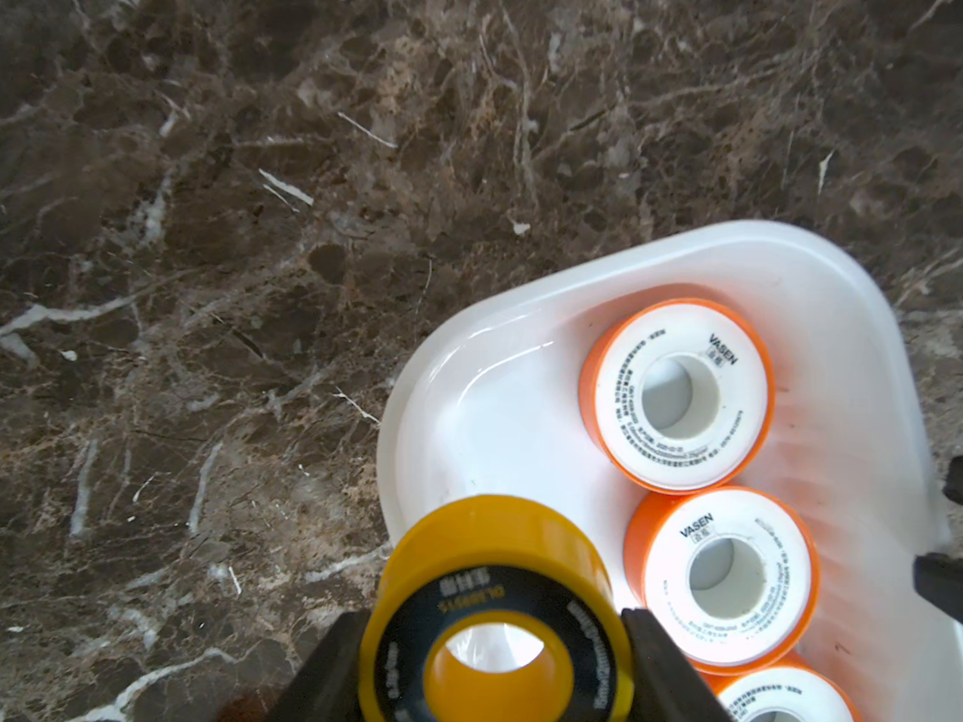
<question>Looking through the camera, which side of the white-and-orange spool at (675, 379) does the yellow dark-centred spool at (495, 561) not sit on, left or right?</question>
<answer>right</answer>
<question>Does `assert z(the white-and-orange spool at (675, 379)) >= z(the yellow dark-centred spool at (495, 561))` pass, with z the distance along the camera's optical axis?</question>
<answer>yes</answer>
<question>A robot ignoring depth compares the image sizes of the yellow dark-centred spool at (495, 561) and the white-and-orange spool at (675, 379). Would it overestimate or underestimate the true size of the yellow dark-centred spool at (495, 561) relative to the white-and-orange spool at (675, 379)?</question>
<answer>overestimate</answer>
<question>With y measured upward from the image's bottom edge, which of the yellow dark-centred spool at (495, 561) or the white-and-orange spool at (675, 379) comes first when sorting by y descending?</question>
<answer>the white-and-orange spool</answer>
<question>If the yellow dark-centred spool at (495, 561) stays put and the white-and-orange spool at (675, 379) is nudged so they touch, which way is the white-and-orange spool at (675, 379) nudged, right or left, as the camera sees it?</question>
<answer>left</answer>
